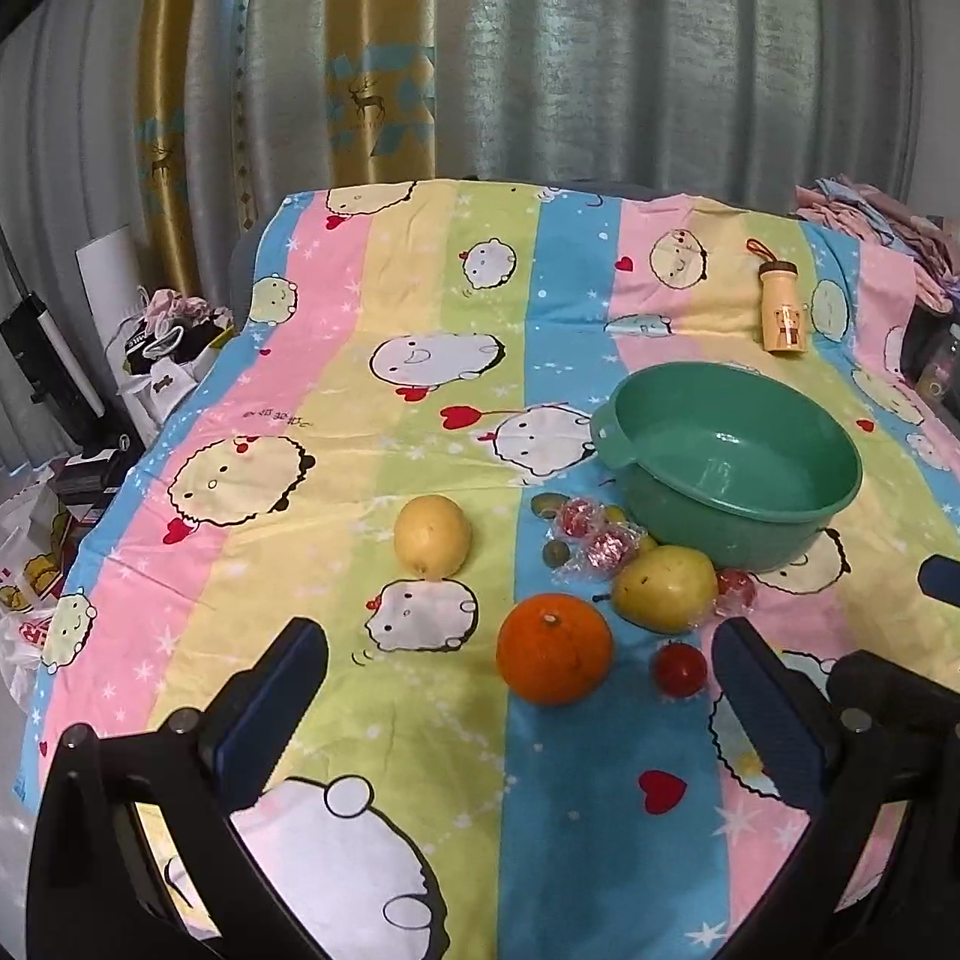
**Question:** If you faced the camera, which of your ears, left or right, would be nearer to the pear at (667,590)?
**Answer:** left

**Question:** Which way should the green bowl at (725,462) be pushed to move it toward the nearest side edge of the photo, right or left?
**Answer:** right

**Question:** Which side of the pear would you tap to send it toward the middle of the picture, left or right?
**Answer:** right

